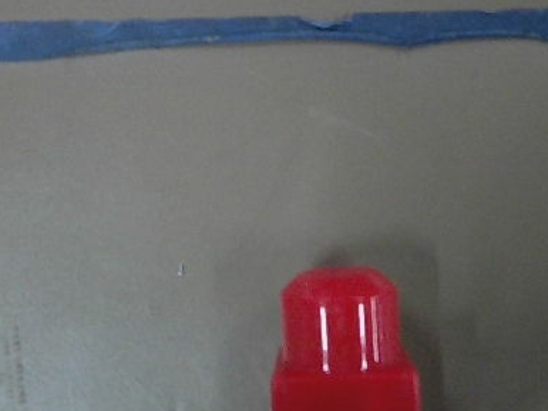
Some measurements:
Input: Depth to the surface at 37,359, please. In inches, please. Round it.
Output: 7 in.
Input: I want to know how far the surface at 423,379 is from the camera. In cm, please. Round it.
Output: Somewhere near 16 cm.
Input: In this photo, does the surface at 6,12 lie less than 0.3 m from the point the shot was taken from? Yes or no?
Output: yes
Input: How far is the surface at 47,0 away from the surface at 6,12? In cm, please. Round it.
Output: Best guess: 1 cm.
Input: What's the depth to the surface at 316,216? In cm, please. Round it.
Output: It's roughly 17 cm from the lens.
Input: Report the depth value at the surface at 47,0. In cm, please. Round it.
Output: I'd say 17 cm.
